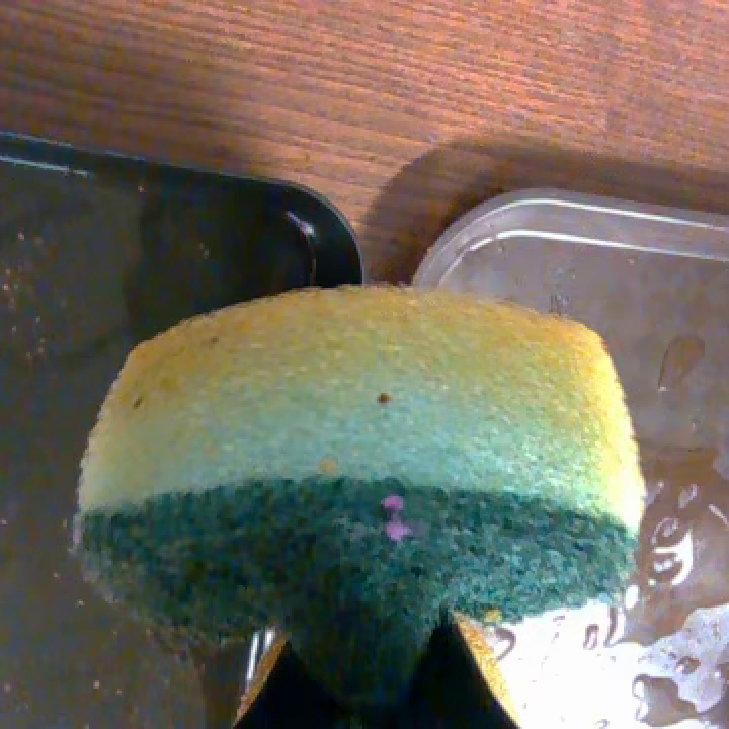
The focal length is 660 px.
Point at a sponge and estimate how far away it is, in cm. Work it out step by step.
Pixel: (361, 476)
Endpoints: (325, 686), (399, 288)
Size in pixels = sqrt((399 - 325)**2 + (686 - 288)**2) = 405 px
True size ~ 4.0 cm
Distance = focal length * true size / size in pixels = 660 * 4.0 / 405 = 6.5 cm
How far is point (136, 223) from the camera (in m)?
0.201
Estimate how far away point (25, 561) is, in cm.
21.7
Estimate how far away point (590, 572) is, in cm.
7.2
